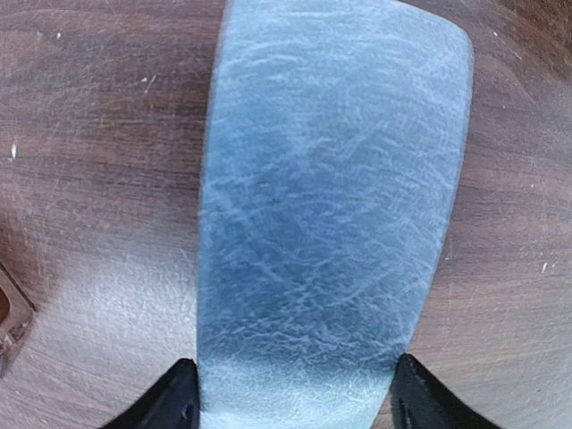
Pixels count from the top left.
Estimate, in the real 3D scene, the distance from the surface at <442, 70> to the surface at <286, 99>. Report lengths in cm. 4.2
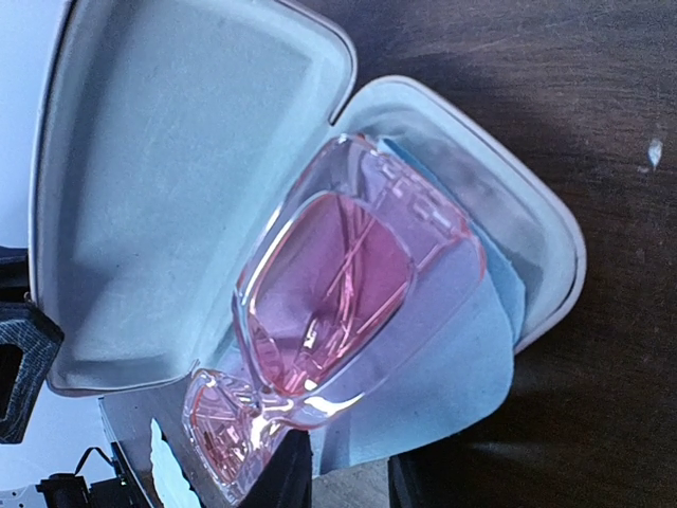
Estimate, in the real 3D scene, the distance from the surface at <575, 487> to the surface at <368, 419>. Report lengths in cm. 5.4
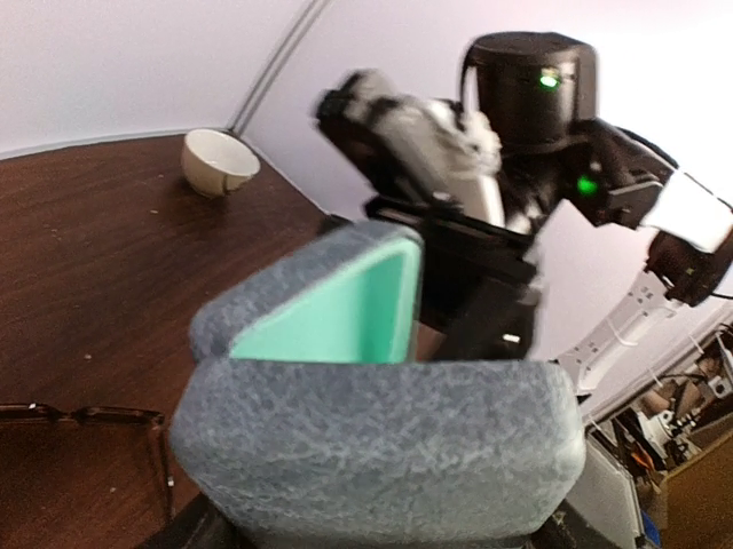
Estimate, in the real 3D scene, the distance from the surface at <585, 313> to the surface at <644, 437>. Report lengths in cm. 79.9
